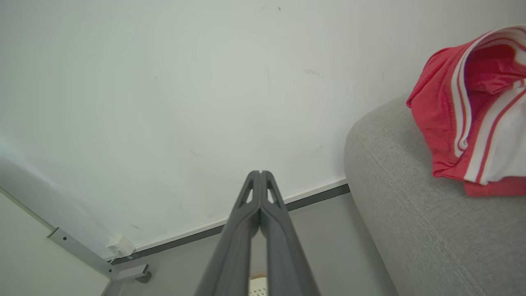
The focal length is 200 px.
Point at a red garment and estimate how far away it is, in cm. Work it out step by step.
Pixel: (466, 102)
Edge pixels: (466, 43), (466, 190)
Span in the image = 190 − 43 = 147 px
Real span ≈ 14.3 cm
Distance from the camera = focal length × real span / span in the image = 200 × 14.3 / 147 = 19.5 cm
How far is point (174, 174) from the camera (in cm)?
70.9
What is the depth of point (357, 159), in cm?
38.3
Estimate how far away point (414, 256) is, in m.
0.223
